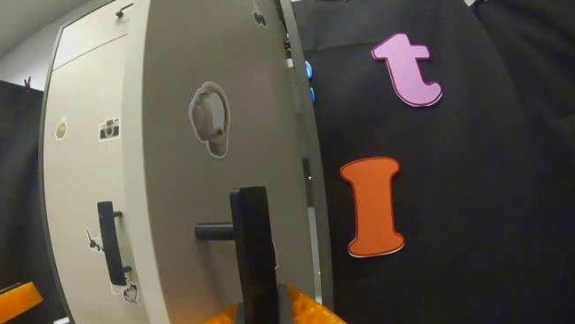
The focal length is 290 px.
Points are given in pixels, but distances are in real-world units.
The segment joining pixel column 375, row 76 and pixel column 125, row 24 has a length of 332 mm.
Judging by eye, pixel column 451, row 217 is 346 mm from the camera.
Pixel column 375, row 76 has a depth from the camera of 390 mm.
